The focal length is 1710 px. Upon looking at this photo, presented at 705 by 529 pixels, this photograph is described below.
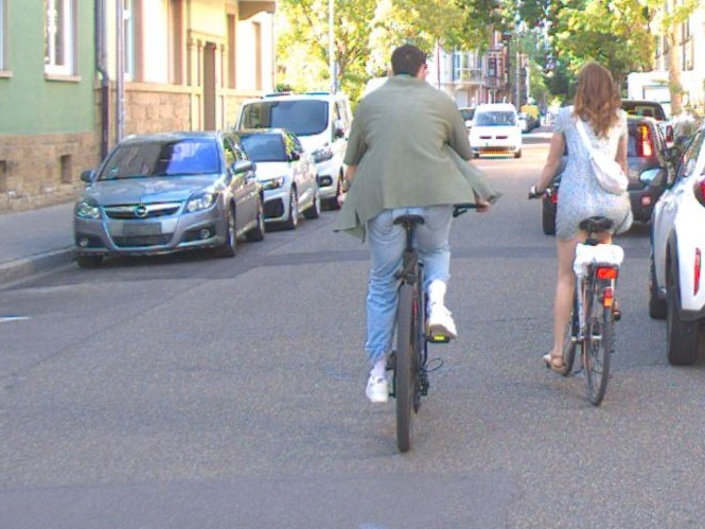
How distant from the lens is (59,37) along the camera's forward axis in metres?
30.1

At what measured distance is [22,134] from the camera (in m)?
27.8

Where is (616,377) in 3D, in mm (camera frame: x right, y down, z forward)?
(1469, 614, 9576)

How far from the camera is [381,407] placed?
8.33m

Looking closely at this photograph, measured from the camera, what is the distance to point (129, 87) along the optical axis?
33.8 metres

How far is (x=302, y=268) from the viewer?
18.8 m

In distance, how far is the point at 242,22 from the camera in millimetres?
45578

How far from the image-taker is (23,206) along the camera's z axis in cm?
2769

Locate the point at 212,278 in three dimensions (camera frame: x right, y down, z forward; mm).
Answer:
(-1424, 123, 18354)

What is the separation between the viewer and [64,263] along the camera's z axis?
20.9 meters

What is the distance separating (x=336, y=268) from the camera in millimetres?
18482

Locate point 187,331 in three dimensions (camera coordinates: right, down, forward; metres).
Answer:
(-1.26, 0.48, 13.75)
